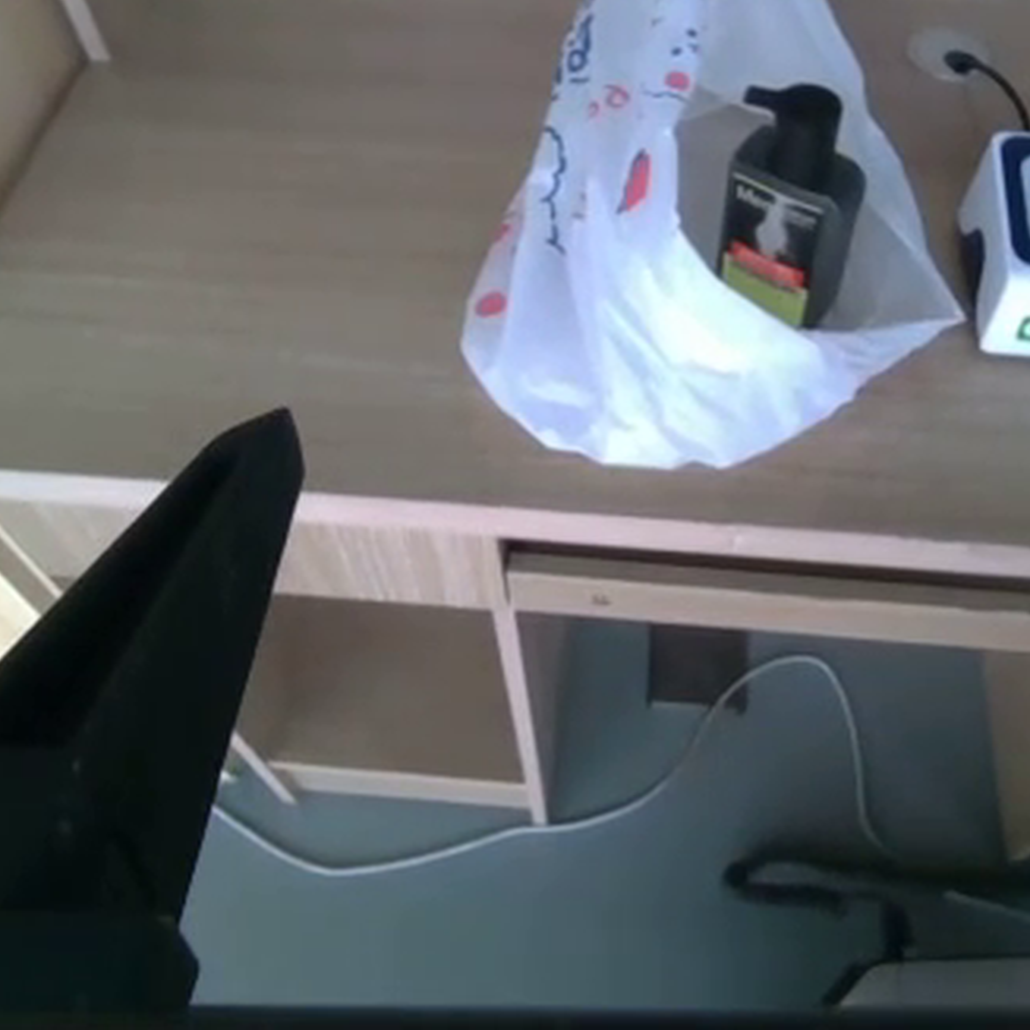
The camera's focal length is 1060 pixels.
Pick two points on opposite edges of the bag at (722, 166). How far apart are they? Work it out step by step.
Physical size ≈ 23.5 cm
Edge pixels: (482, 267), (864, 108)
Apparent size = √((864 - 482)² + (267 - 108)²) = 414 px
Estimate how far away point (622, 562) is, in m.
0.604
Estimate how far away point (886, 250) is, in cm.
56.0
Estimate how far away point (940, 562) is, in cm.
52.3
